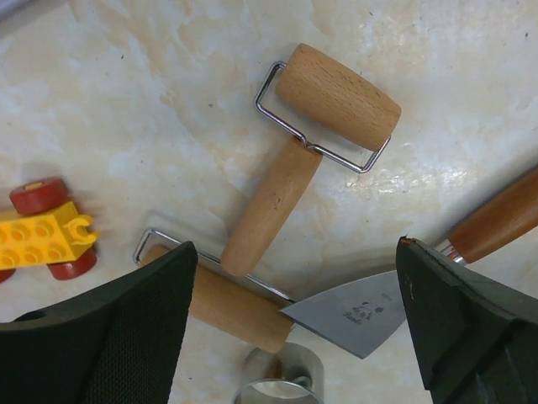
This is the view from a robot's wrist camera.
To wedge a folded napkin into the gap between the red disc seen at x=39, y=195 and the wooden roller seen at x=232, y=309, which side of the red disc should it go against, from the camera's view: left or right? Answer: right
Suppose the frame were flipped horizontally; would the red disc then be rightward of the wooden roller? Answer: yes
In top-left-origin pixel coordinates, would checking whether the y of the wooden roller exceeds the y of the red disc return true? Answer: yes
